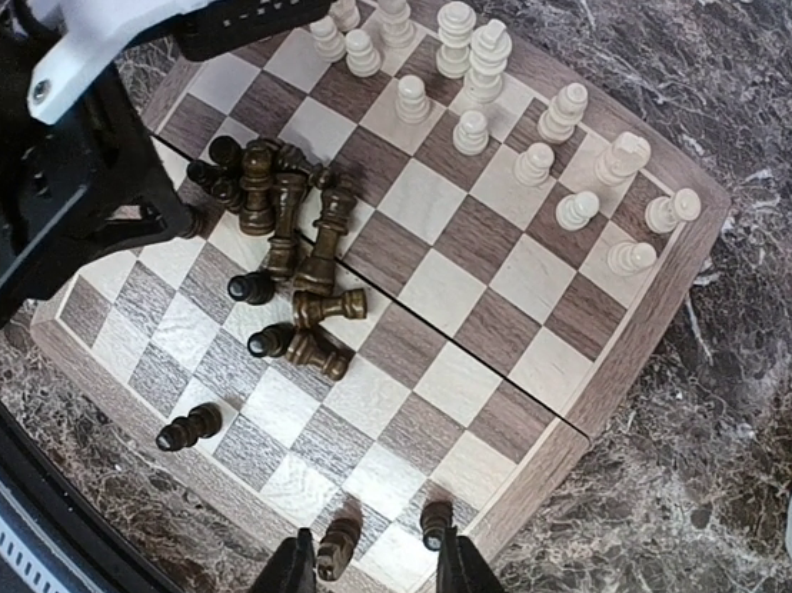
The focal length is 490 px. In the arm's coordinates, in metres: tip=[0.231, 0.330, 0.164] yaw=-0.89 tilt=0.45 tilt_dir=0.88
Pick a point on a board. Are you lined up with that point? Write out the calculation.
Board: pixel (499, 345)
Spot straight below the gripper: (404, 422)
Error right in the picture ~ 0.043 m
Error up in the picture ~ 0.035 m
Picture right, in the arm's axes = (cos(yaw), sin(yaw)) = (cos(-0.89), sin(-0.89)) = (0.629, -0.777)
Picture up, in the arm's axes = (-sin(yaw), cos(yaw)) = (0.777, 0.629)
Move = error right * picture right + error up * picture up = 0.043 * (0.629, -0.777) + 0.035 * (0.777, 0.629) = (0.054, -0.011) m
Target = tip + move = (0.231, 0.330) + (0.054, -0.011) = (0.285, 0.319) m
Distance to move = sqrt(0.054**2 + (-0.011)**2) = 0.055 m
Lined up (within 0.02 m)? 0.055 >= 0.02, so no
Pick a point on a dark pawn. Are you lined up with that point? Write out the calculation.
Dark pawn: pixel (182, 433)
Spot straight below the gripper: (404, 422)
Error right in the picture ~ -0.096 m
Error up in the picture ~ -0.002 m
Picture right, in the arm's axes = (cos(yaw), sin(yaw)) = (cos(-0.89), sin(-0.89)) = (0.629, -0.777)
Picture up, in the arm's axes = (-sin(yaw), cos(yaw)) = (0.777, 0.629)
Move = error right * picture right + error up * picture up = -0.096 * (0.629, -0.777) + (-0.002) * (0.777, 0.629) = (-0.062, 0.073) m
Target = tip + move = (0.231, 0.330) + (-0.062, 0.073) = (0.169, 0.403) m
Distance to move = sqrt((-0.062)**2 + 0.073**2) = 0.096 m
Lined up (within 0.02 m)? 0.096 >= 0.02, so no
